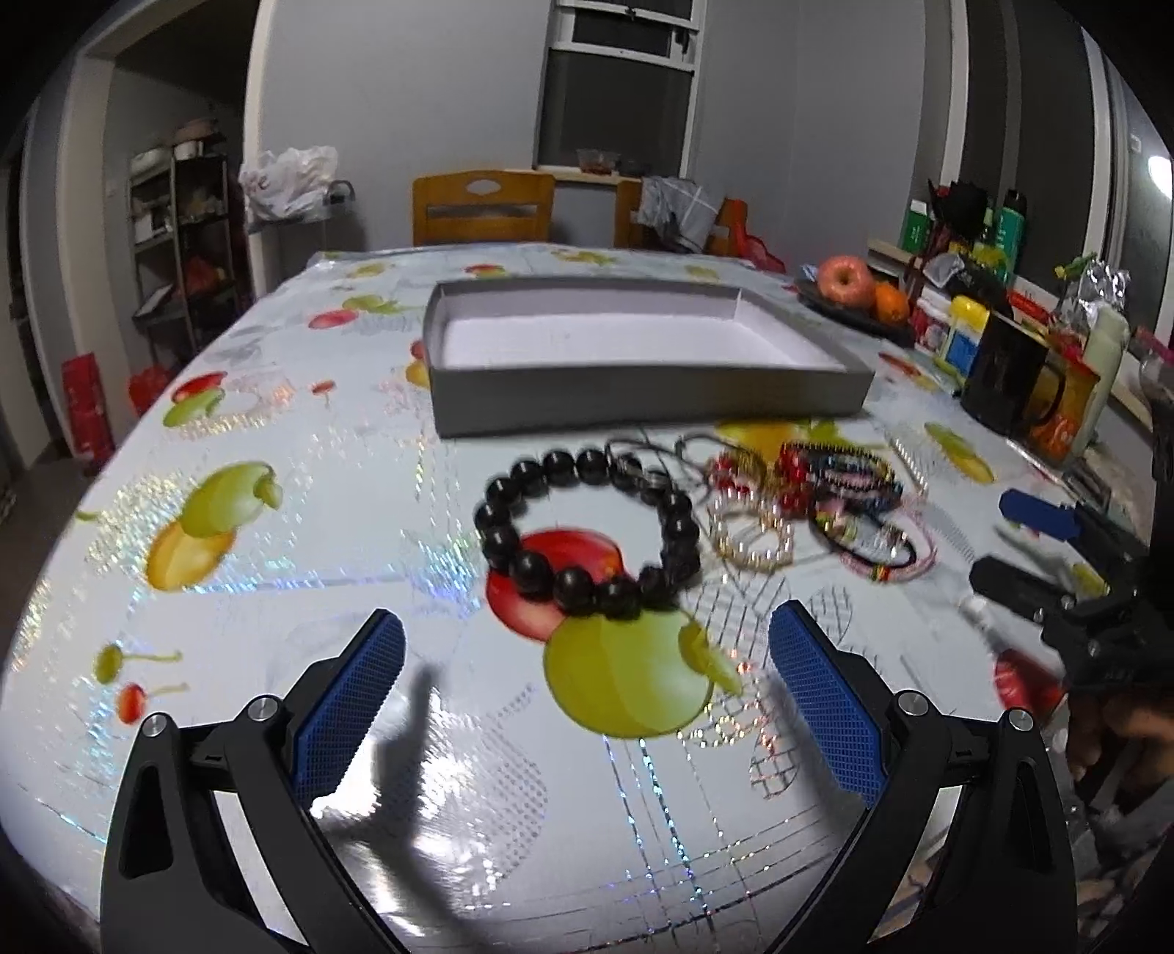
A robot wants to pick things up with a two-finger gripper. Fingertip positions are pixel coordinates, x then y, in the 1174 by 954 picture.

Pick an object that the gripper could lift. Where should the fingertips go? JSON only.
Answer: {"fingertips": [[632, 534], [721, 543]]}

